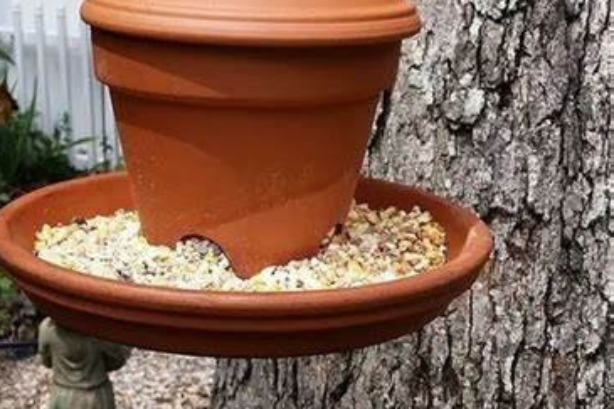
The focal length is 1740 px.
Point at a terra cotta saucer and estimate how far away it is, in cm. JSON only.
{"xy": [232, 308], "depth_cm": 81.3}
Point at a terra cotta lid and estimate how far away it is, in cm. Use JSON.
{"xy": [251, 2], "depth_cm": 87.8}
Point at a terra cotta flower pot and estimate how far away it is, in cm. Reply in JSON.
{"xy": [246, 96], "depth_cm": 90.2}
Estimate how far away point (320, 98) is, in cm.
91.5
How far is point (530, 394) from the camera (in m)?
1.123
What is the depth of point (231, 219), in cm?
95.7
